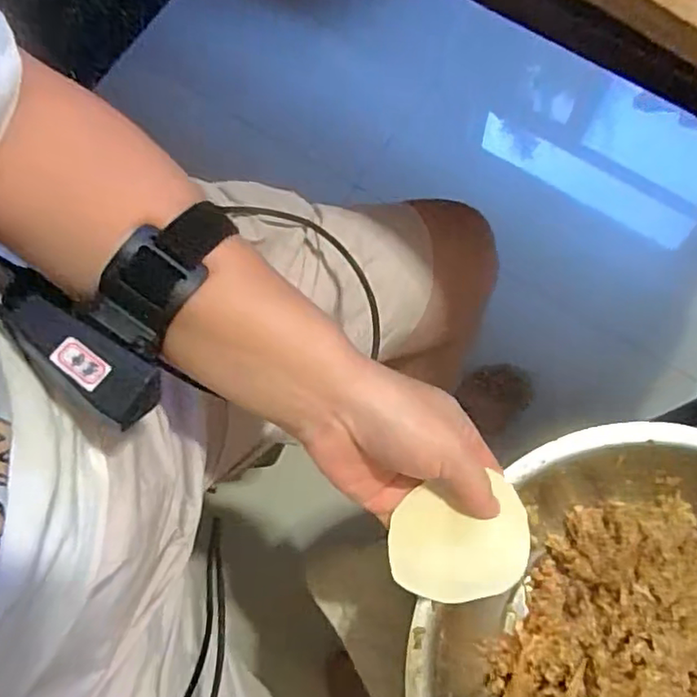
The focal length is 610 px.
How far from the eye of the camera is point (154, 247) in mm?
291

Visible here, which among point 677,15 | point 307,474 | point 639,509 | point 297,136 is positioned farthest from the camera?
point 297,136

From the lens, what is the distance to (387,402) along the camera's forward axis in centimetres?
30.0

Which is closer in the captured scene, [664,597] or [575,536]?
[664,597]

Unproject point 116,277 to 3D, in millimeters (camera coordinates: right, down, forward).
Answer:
(-104, -30, 296)

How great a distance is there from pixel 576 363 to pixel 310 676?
675 mm

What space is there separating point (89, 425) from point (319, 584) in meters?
0.269

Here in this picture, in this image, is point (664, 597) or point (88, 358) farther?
point (664, 597)

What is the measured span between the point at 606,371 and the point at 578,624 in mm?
670

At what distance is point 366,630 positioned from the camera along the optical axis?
0.496 meters

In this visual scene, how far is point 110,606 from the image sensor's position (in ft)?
1.163

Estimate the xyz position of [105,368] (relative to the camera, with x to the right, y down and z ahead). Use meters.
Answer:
(-0.108, 0.012, 0.290)

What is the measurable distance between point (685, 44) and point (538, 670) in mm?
413

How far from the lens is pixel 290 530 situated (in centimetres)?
91.9

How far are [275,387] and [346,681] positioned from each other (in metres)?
0.588

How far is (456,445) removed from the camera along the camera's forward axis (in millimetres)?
301

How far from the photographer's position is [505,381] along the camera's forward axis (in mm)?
898

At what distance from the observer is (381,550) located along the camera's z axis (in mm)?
532

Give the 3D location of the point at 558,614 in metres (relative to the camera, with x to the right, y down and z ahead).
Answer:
(0.170, 0.216, 0.455)

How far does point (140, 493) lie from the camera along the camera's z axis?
1.216 feet

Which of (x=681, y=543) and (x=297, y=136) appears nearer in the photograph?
(x=681, y=543)

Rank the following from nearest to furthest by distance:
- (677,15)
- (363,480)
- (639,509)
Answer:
1. (677,15)
2. (363,480)
3. (639,509)

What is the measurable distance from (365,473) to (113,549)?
0.150 m
